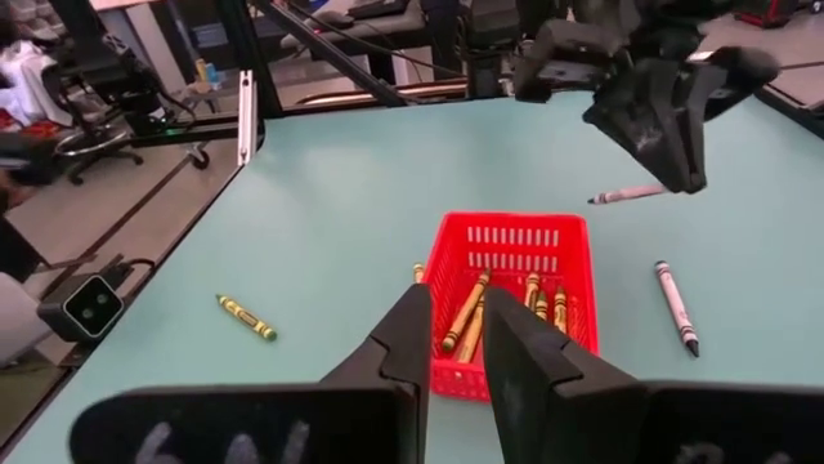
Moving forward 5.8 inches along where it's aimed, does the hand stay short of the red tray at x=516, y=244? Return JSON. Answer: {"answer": true}
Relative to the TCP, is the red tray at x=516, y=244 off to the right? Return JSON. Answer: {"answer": true}
